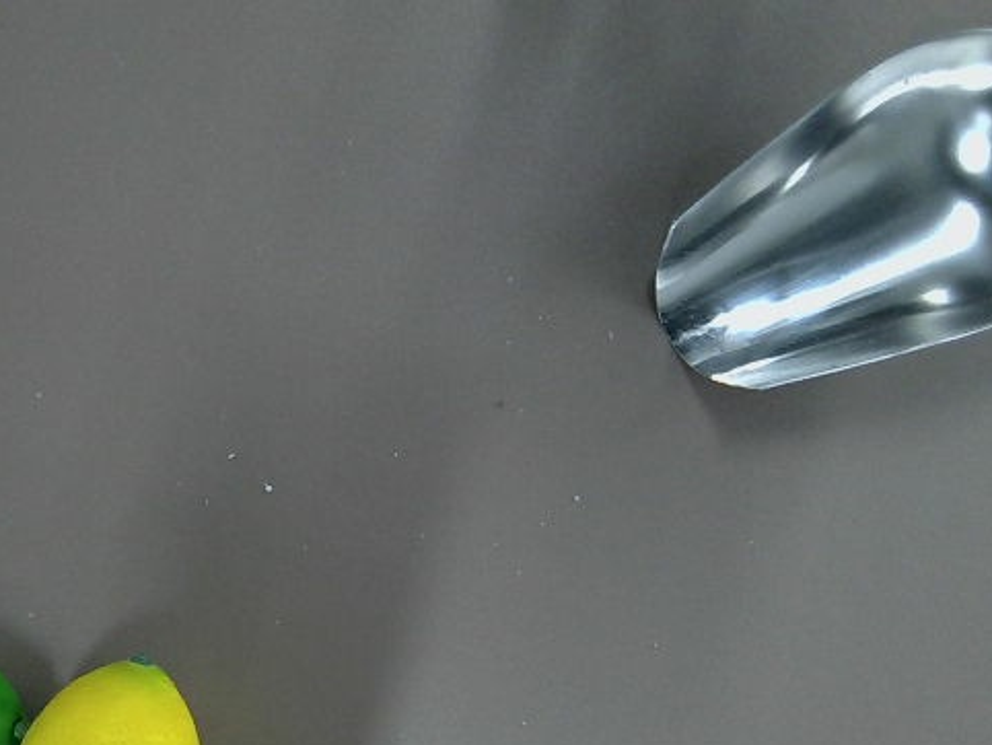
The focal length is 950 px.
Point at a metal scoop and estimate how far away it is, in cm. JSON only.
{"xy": [871, 237], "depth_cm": 33.1}
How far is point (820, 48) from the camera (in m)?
0.356
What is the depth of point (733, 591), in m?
0.353
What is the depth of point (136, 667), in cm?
34.4
